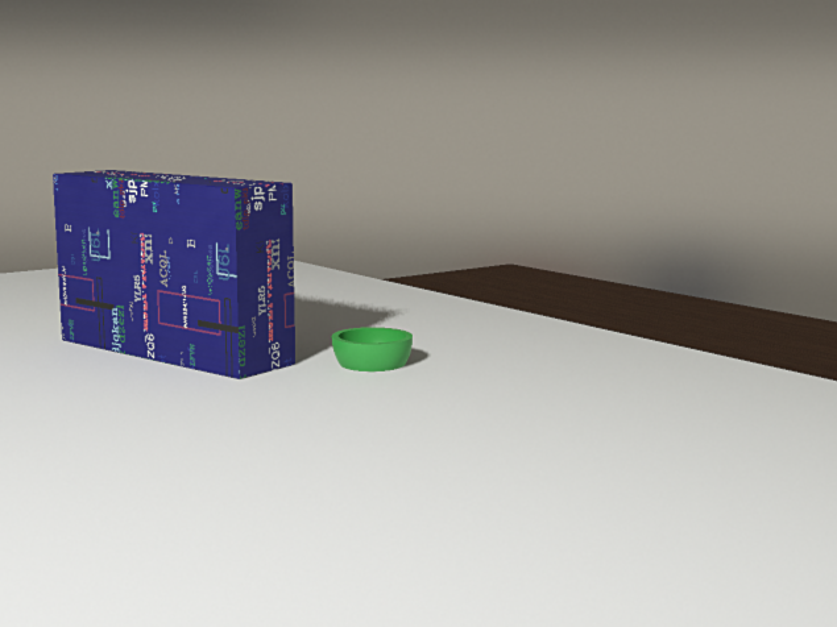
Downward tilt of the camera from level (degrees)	11°
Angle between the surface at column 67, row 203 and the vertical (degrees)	0°
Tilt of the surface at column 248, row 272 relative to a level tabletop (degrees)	90°
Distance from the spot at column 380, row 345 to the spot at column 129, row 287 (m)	0.192 m
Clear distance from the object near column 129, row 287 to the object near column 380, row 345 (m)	0.026 m
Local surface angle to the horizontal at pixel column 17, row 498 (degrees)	0°
